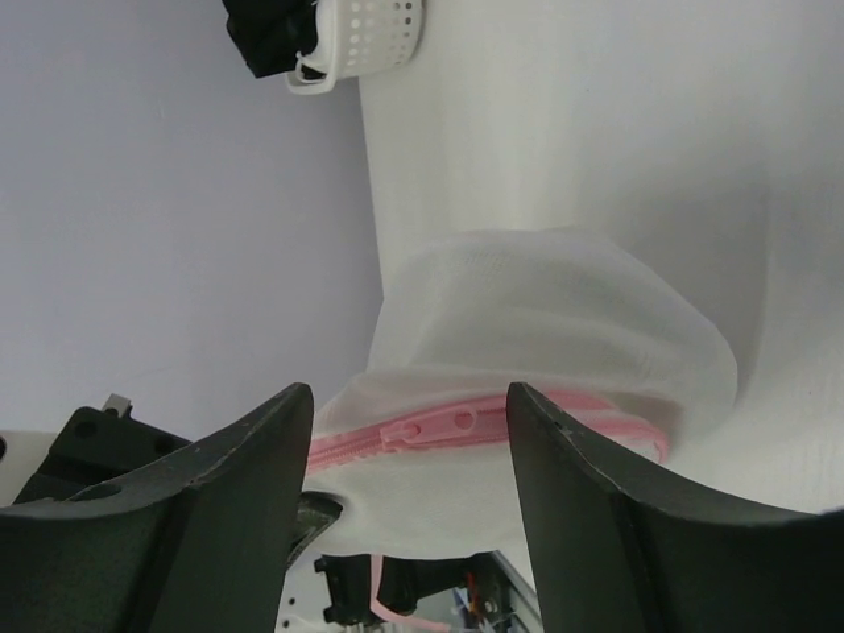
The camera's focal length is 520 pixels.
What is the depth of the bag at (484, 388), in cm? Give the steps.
Physical size: about 13.7 cm
Edges: (310, 490), (663, 284)
Apparent size = sqrt((663 - 310)^2 + (490 - 284)^2) = 409 px
Distance from the camera = focal length * physical size / apparent size = 520 * 13.7 / 409 = 17.4 cm
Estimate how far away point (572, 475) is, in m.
0.088
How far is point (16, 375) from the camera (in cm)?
66.4
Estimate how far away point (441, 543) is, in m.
0.197
